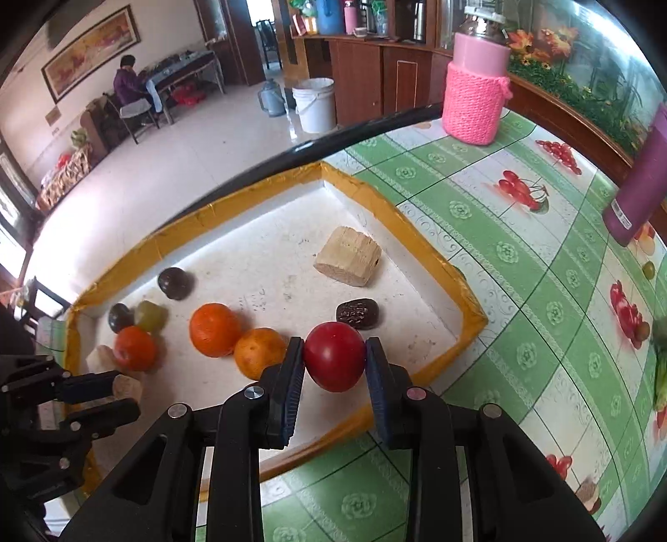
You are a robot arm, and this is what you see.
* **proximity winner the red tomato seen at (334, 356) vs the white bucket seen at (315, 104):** The red tomato
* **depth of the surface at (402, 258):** 0.169 m
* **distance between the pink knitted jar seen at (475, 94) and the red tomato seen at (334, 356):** 0.305 m
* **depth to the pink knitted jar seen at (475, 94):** 0.199 m
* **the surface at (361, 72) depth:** 1.032 m
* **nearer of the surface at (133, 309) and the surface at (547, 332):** The surface at (547, 332)
